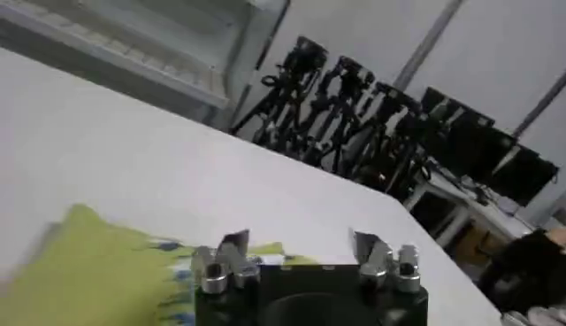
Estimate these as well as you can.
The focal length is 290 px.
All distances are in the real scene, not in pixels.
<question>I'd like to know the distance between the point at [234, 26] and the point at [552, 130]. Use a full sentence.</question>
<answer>Going straight from the point at [234, 26] to the point at [552, 130] covers 265.5 cm.</answer>
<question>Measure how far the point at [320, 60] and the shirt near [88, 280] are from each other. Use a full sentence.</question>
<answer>Measured point to point, the point at [320, 60] and the shirt near [88, 280] are 104.2 cm apart.</answer>
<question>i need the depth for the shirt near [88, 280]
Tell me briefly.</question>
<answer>The depth of the shirt near [88, 280] is 23.1 cm.</answer>
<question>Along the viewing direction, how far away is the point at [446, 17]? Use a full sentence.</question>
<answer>The estimated depth of the point at [446, 17] from the camera is 175.5 cm.</answer>
